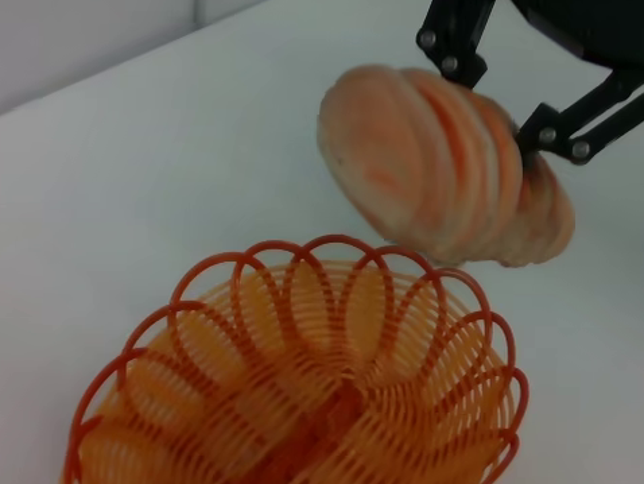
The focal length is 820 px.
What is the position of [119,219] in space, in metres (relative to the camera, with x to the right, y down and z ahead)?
(-0.103, -0.012, 0.414)

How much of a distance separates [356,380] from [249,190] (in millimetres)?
151

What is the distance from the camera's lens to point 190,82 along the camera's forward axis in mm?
529

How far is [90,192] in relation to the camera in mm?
428

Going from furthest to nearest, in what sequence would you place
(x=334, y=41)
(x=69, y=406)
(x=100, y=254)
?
(x=334, y=41)
(x=100, y=254)
(x=69, y=406)

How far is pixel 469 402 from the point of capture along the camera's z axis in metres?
0.32

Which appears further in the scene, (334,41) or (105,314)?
(334,41)

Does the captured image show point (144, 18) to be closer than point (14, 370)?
No

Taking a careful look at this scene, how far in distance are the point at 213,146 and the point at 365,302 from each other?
178 mm

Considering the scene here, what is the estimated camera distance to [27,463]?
0.987 feet

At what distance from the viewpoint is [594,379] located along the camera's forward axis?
37.9 cm

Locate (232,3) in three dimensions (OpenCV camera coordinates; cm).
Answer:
(-6.5, -17.3, 60.1)

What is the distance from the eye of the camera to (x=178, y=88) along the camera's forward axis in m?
0.52

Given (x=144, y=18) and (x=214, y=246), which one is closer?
(x=214, y=246)

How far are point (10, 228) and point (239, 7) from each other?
0.29 metres

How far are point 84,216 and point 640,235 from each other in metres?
0.30

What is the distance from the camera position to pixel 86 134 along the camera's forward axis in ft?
1.54

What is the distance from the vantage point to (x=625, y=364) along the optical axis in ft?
1.28

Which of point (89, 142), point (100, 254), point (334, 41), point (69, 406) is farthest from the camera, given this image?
point (334, 41)

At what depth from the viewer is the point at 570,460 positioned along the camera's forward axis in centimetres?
34.1

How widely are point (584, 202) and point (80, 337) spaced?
29.8cm

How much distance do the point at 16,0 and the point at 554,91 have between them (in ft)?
1.18

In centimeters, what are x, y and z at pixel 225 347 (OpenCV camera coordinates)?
(-3.9, 4.2, 32.7)
